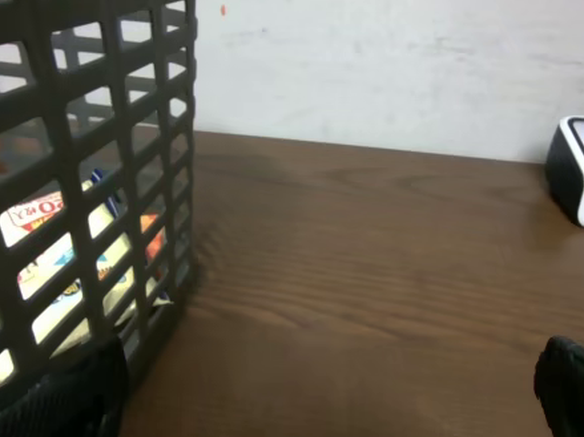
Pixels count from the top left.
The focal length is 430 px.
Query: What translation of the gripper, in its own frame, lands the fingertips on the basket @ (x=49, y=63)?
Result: Left 85 mm, up 54 mm, forward 67 mm
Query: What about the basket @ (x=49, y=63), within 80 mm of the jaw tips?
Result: No
